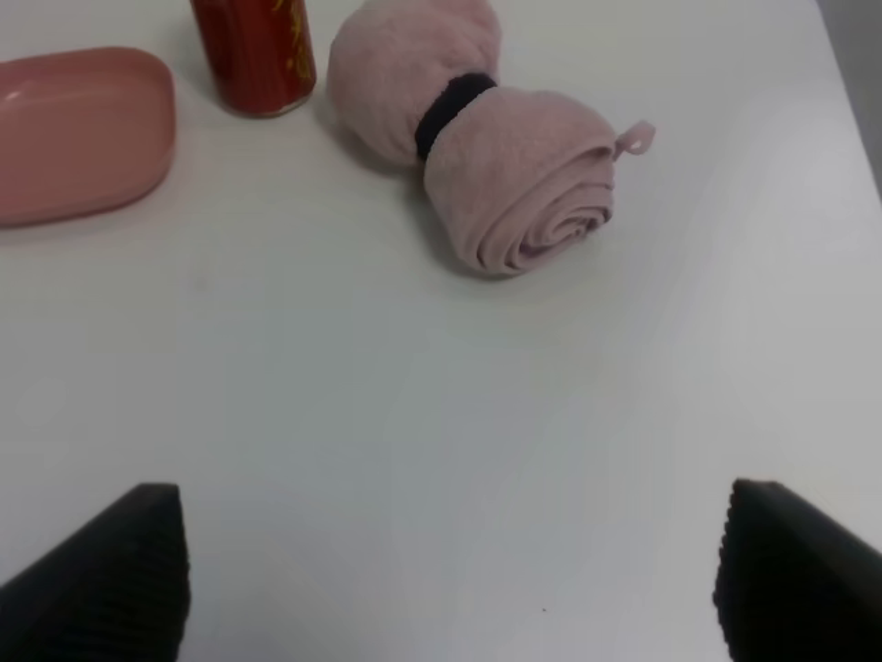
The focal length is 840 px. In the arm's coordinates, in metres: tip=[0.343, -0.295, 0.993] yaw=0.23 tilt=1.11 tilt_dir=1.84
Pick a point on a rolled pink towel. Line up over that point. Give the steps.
Rolled pink towel: pixel (481, 152)
Spot straight below the gripper: below the image
Offset right in the image ~ 0.014 m
Offset up in the image ~ 0.268 m
Image right, in the arm's axes = (cos(yaw), sin(yaw)) = (cos(0.23), sin(0.23)) = (0.974, 0.228)
Image up, in the arm's axes = (-sin(yaw), cos(yaw)) = (-0.228, 0.974)
Move = offset right * image right + offset up * image up = 0.014 * (0.974, 0.228) + 0.268 * (-0.228, 0.974) = (-0.047, 0.264) m
New position = tip + move = (0.343, -0.295) + (-0.047, 0.264) = (0.296, -0.031) m
Distance to move = sqrt((-0.047)**2 + 0.264**2) = 0.268 m
Lined up already (within 0.02 m)? 0.268 >= 0.02, so no
